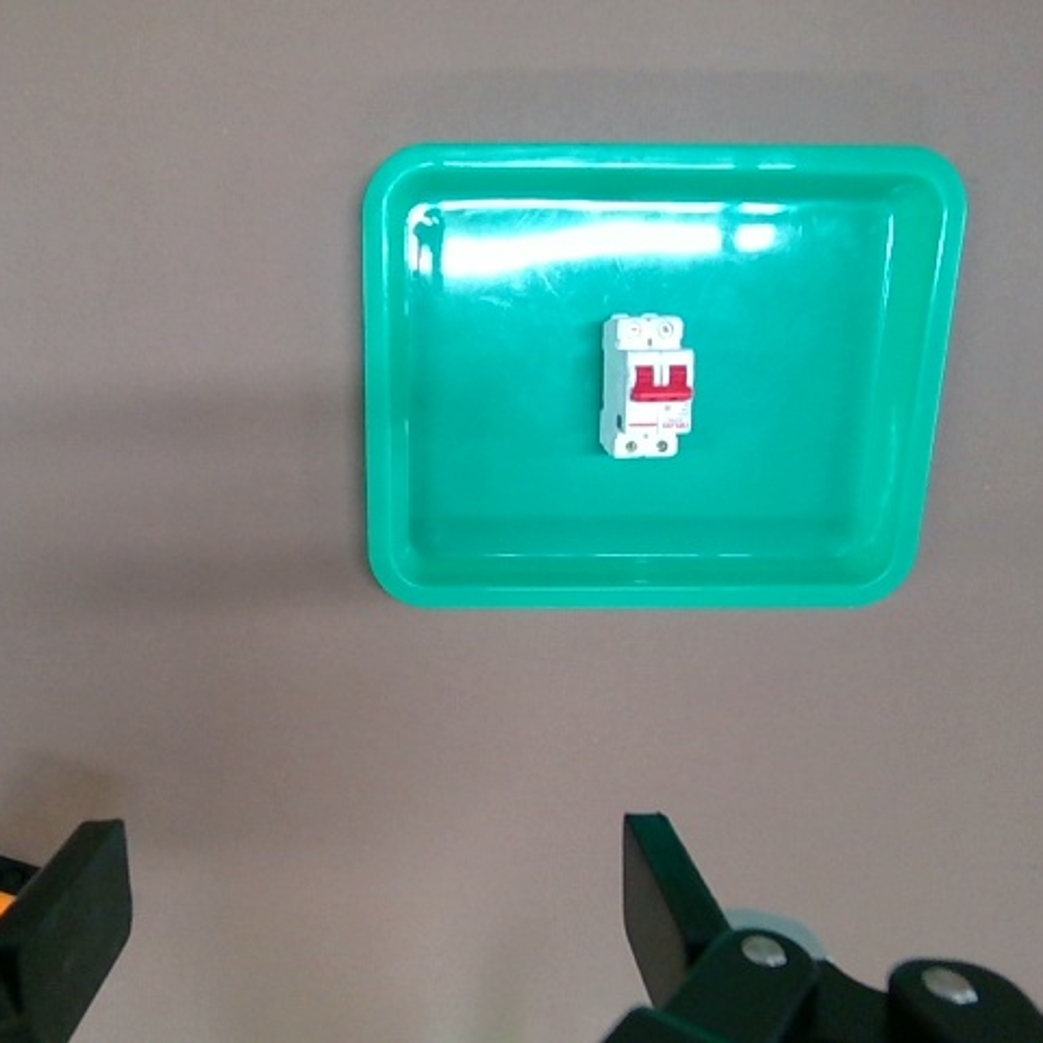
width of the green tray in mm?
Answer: 334 millimeters
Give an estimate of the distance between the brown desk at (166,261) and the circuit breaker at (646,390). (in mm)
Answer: 285 millimeters
